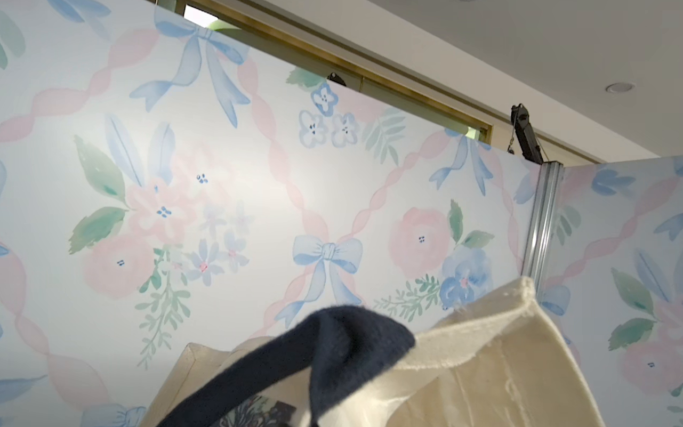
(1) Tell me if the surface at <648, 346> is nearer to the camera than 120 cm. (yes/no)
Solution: Yes.
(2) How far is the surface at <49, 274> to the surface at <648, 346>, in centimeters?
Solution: Approximately 98.4 cm.
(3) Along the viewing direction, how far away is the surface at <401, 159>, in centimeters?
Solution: Approximately 72.0 cm.
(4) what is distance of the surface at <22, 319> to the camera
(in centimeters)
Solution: Approximately 41.2 cm.
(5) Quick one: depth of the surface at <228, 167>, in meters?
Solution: Approximately 0.550 m.
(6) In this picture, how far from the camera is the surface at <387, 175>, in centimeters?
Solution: Approximately 70.5 cm.
